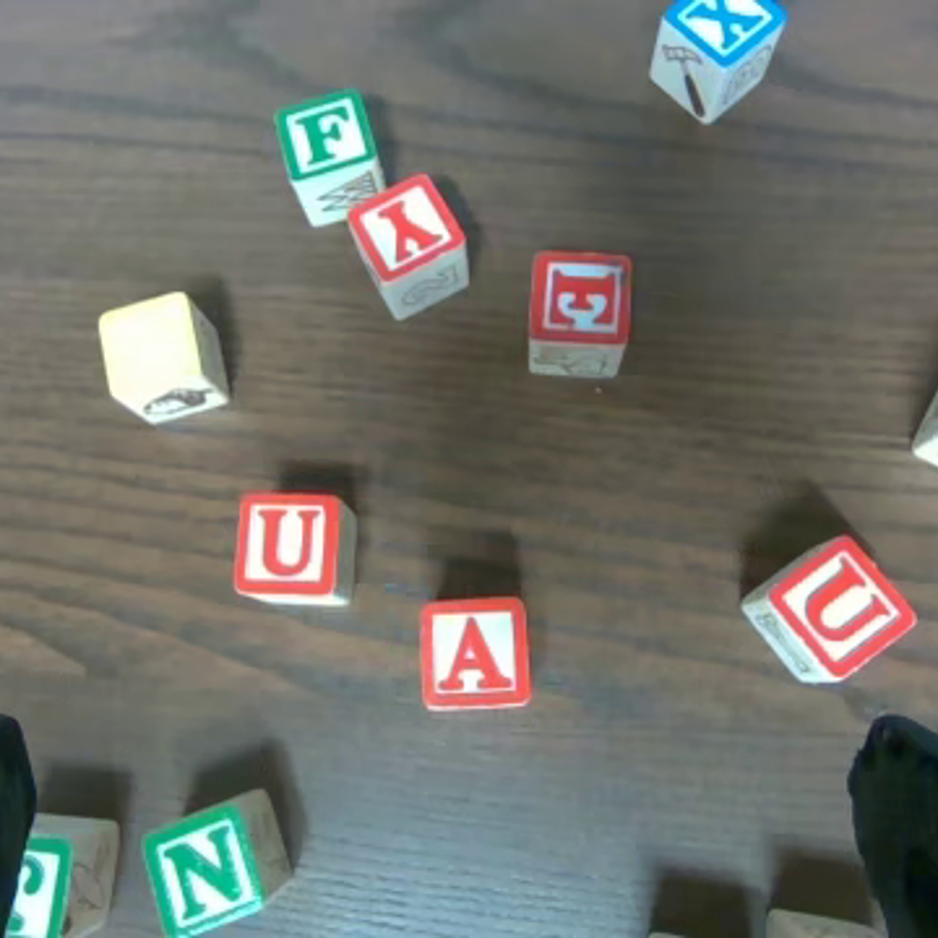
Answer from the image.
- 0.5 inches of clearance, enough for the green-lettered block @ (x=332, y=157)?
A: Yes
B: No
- B
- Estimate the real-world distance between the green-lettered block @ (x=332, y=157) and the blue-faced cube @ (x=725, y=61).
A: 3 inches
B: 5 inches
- B
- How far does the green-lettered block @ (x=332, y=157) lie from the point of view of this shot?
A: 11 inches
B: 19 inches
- A
